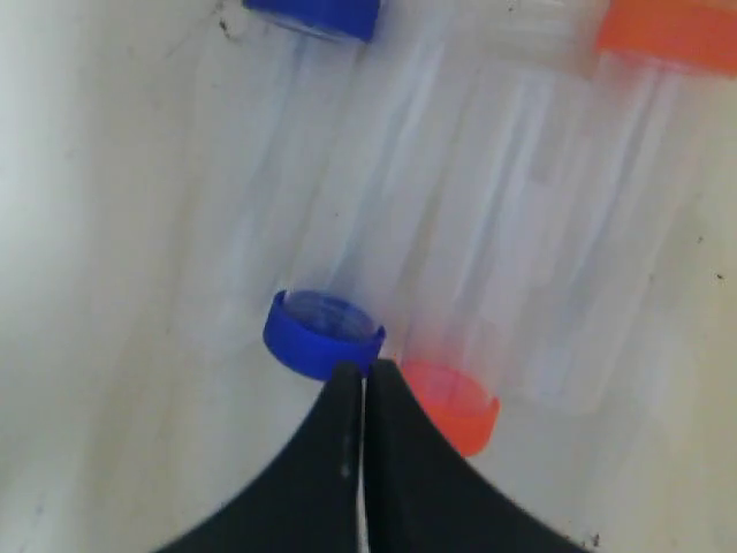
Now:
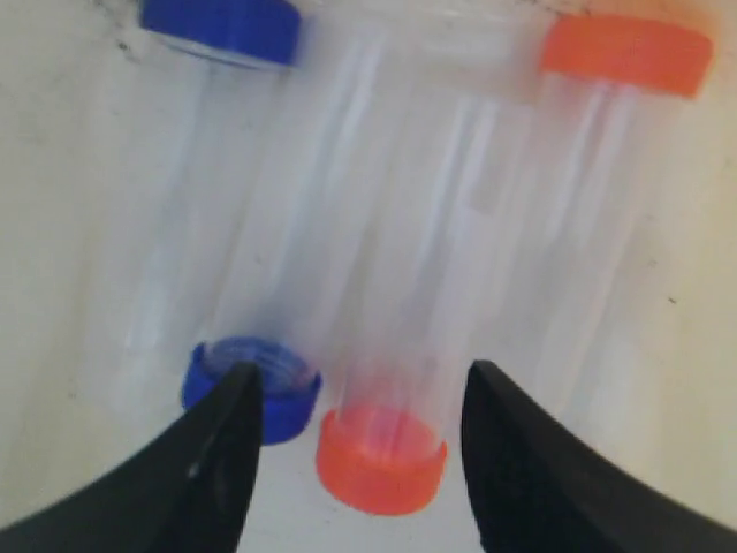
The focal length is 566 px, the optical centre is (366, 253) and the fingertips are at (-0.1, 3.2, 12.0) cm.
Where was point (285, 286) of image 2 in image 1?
[355, 248]
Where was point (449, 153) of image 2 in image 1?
[508, 127]
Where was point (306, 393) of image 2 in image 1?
[373, 342]
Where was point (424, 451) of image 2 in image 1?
[477, 406]
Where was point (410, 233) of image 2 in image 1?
[470, 202]
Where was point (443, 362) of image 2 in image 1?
[495, 328]
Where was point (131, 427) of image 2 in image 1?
[219, 364]
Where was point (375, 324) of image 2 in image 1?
[435, 287]
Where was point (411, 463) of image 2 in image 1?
[466, 415]
